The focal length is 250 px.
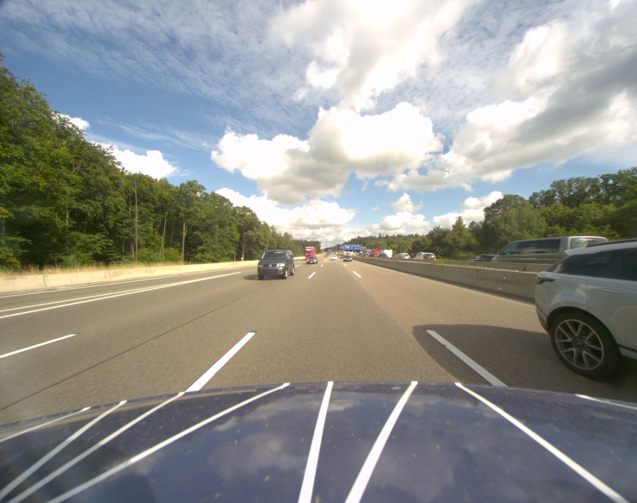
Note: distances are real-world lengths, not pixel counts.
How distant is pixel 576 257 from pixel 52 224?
188 feet

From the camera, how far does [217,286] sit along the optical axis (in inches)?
557

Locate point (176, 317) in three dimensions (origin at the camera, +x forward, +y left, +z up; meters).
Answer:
(7.18, 4.00, -1.89)

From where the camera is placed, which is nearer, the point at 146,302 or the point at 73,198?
the point at 146,302

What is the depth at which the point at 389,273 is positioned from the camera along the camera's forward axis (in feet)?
63.9

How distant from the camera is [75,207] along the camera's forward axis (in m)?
42.8

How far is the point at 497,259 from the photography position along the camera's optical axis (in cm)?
465

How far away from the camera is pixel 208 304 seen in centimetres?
905

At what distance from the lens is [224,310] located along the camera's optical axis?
7953mm

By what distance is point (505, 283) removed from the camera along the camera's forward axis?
4077 millimetres

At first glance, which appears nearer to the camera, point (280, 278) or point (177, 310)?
point (177, 310)

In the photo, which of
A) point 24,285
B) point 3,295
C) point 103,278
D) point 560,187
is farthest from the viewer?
point 560,187

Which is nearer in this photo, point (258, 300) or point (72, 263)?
point (258, 300)

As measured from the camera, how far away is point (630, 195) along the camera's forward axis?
45.9 meters

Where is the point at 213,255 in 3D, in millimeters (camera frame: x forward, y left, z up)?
(78081, 32079, -1439)

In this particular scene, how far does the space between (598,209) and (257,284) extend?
63300 mm

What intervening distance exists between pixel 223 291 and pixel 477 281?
10.7 metres

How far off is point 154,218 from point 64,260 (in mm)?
21679

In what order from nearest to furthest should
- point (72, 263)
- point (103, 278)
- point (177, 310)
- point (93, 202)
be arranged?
point (177, 310), point (103, 278), point (72, 263), point (93, 202)

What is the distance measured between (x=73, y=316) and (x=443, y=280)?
15285mm

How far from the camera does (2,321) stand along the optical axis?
7.61 metres

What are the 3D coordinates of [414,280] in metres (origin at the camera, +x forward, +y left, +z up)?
(14.73, -5.90, -1.76)

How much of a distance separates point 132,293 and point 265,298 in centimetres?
742
